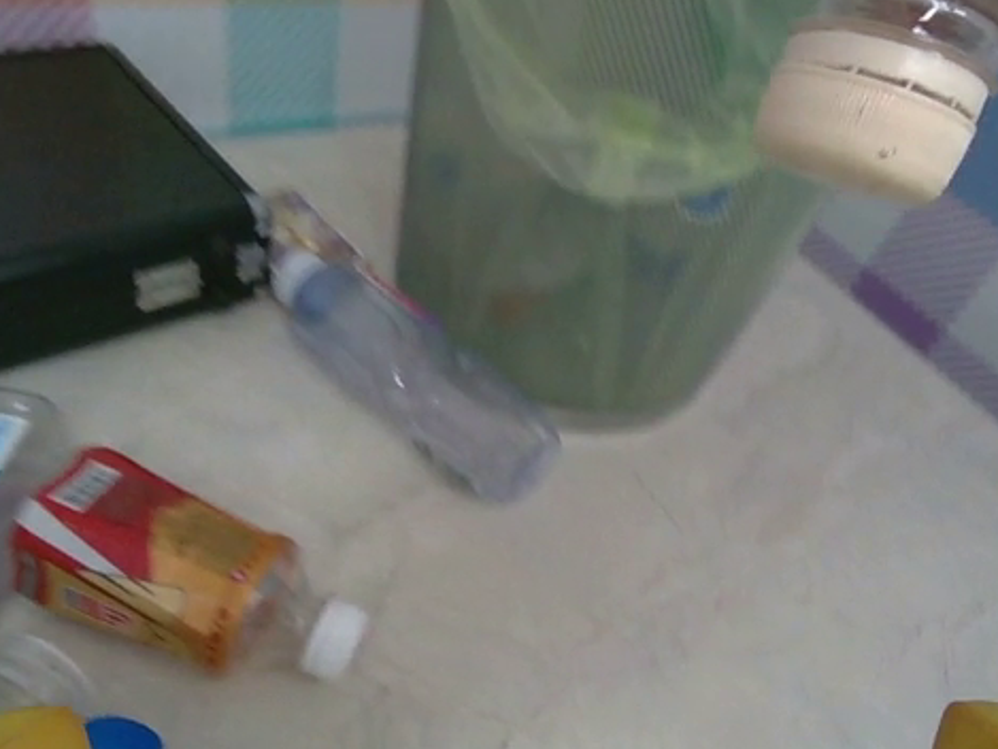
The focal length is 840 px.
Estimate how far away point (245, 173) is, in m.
0.582
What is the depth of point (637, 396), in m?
0.466
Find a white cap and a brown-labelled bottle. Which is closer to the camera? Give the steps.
White cap: pixel (337, 635), depth: about 31.8 cm
Brown-labelled bottle: pixel (886, 81), depth: about 12.5 cm
Depths: 12.5 < 31.8
Closer: brown-labelled bottle
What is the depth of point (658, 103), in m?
0.318
